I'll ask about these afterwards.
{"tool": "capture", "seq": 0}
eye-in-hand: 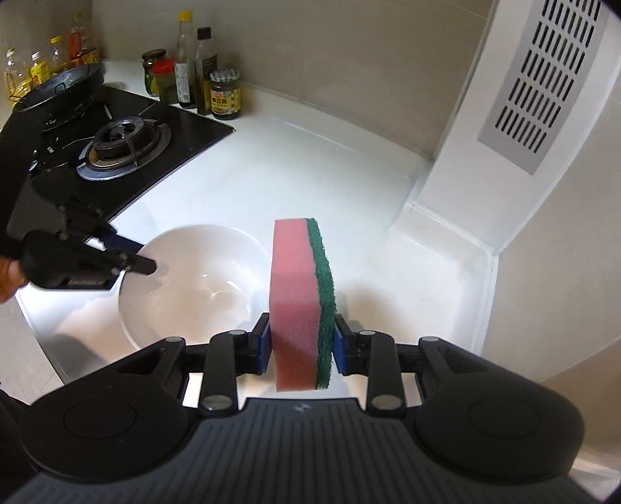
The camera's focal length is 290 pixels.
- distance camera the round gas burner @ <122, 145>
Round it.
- 37 cm
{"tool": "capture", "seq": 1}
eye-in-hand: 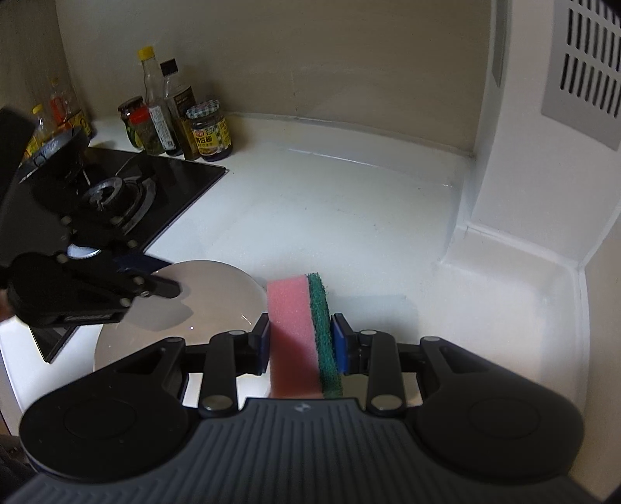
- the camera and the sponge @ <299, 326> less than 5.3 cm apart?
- no
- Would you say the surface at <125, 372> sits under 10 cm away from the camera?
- yes
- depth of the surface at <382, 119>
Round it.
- 37 cm
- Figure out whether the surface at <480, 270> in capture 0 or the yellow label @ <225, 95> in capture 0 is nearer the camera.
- the surface at <480, 270> in capture 0
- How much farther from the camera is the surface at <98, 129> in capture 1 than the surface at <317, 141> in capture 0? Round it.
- 25 cm
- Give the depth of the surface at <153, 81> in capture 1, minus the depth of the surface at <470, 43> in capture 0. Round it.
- 13 cm
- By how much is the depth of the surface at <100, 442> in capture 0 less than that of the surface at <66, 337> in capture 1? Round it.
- 23 cm
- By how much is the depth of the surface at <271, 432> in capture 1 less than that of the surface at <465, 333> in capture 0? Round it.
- 25 cm
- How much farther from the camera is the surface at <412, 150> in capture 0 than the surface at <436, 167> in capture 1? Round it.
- 9 cm
